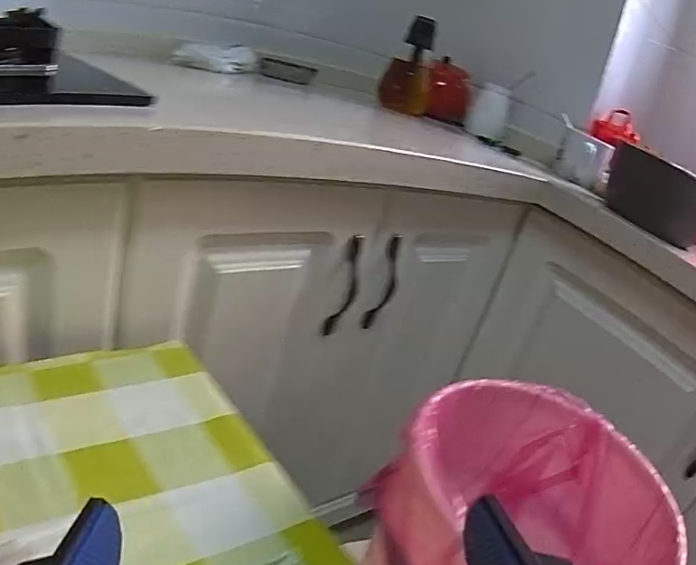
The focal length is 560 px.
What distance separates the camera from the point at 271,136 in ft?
1.492

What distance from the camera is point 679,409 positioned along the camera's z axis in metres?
0.652

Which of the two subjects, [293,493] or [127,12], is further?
[127,12]

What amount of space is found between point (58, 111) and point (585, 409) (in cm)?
49.8

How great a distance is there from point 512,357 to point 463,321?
0.327 feet

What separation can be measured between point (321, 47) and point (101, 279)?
2.851ft

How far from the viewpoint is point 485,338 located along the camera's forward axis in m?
0.901

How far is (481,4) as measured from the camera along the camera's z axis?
1.091 m

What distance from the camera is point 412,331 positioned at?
0.801 metres

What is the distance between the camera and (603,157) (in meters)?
0.843

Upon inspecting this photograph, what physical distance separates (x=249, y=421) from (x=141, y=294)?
0.255 m

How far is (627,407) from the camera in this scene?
71.2cm

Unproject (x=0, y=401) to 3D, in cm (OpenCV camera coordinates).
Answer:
(-26.3, 8.4, 35.7)

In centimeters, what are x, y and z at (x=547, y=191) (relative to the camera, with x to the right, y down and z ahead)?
(29.0, -13.9, 77.2)

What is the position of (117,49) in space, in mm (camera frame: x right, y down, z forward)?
(-386, -421, 856)

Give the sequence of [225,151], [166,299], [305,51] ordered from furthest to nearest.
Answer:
[305,51]
[166,299]
[225,151]

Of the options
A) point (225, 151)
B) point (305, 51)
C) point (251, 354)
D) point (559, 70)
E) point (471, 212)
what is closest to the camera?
point (225, 151)

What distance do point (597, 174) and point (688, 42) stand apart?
1.959ft

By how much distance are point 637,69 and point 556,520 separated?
958 millimetres

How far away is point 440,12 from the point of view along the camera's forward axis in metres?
1.179

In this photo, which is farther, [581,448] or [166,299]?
[166,299]

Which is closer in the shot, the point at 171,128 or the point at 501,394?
the point at 171,128

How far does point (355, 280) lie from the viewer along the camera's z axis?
2.119ft
